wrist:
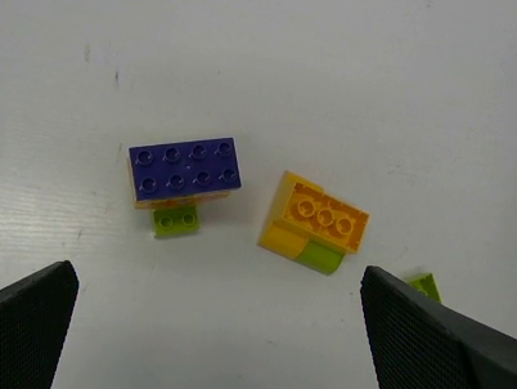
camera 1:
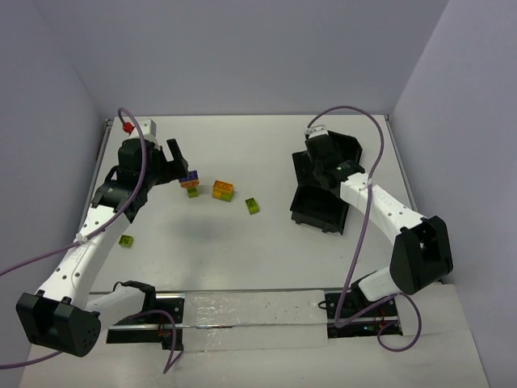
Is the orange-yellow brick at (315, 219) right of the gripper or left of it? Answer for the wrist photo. Right.
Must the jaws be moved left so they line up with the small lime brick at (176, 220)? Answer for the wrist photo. Yep.
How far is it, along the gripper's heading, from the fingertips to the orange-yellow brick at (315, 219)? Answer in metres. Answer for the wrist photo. 0.147 m.
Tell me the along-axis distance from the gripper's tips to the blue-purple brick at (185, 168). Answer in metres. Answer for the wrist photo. 0.126 m.
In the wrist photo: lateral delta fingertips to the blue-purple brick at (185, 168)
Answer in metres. Left by 0.025 m.
